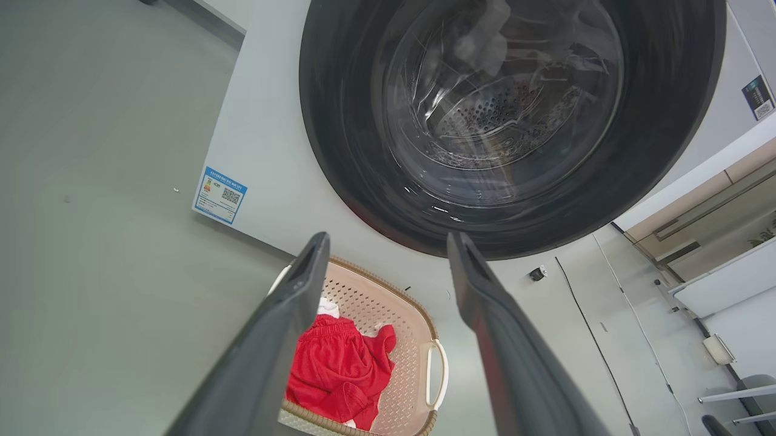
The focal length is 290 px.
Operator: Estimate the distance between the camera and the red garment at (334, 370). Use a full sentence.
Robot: The red garment at (334, 370) appears at a camera distance of 46.1 cm.
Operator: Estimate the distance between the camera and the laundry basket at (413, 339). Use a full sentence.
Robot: The laundry basket at (413, 339) appears at a camera distance of 54.1 cm.
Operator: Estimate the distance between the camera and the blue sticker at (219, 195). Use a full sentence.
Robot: The blue sticker at (219, 195) appears at a camera distance of 50.1 cm.
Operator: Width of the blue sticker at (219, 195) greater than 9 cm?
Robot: No
